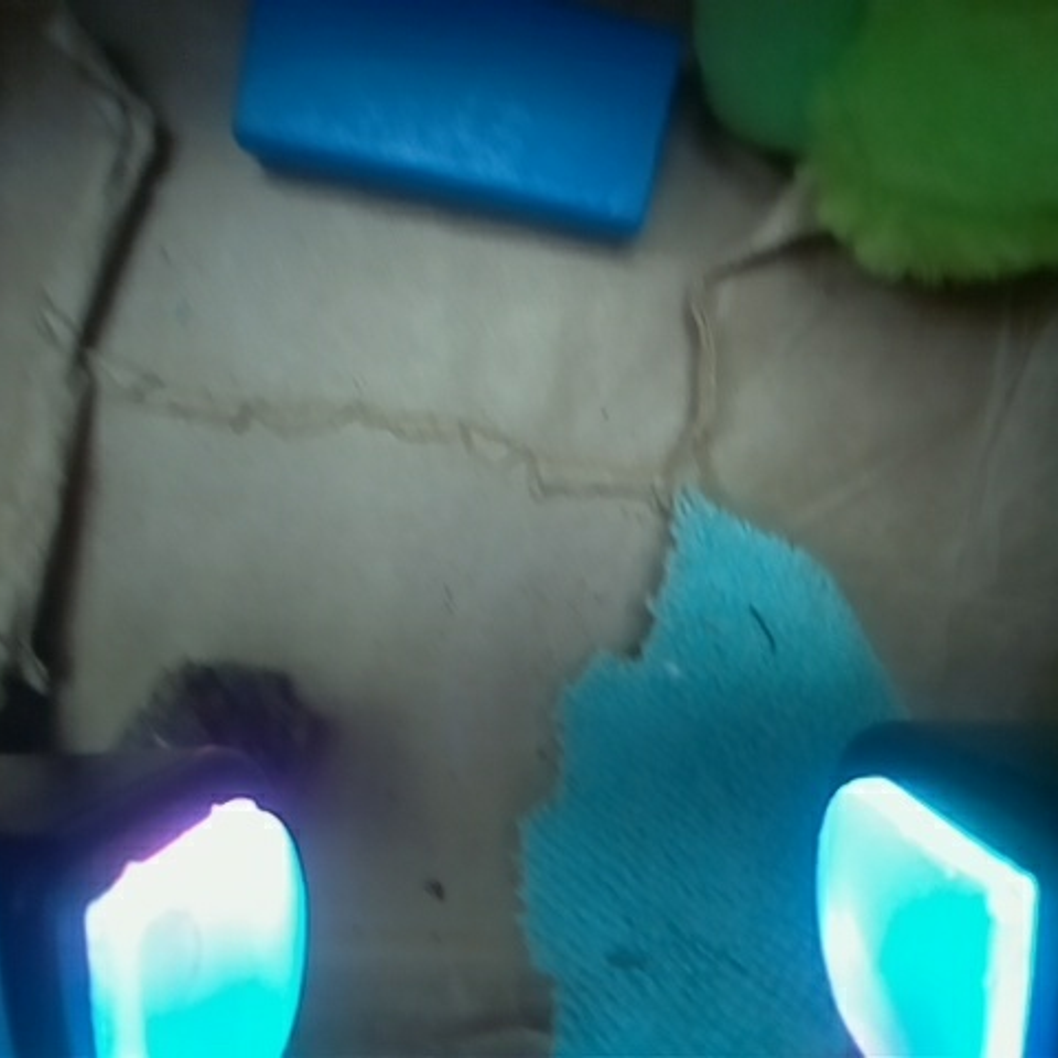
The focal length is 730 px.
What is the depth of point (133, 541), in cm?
11.8
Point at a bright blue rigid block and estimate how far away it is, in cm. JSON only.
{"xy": [457, 100], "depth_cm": 10.2}
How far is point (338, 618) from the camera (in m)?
0.124
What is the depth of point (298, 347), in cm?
12.1
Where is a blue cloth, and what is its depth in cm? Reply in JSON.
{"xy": [708, 772], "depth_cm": 11.1}
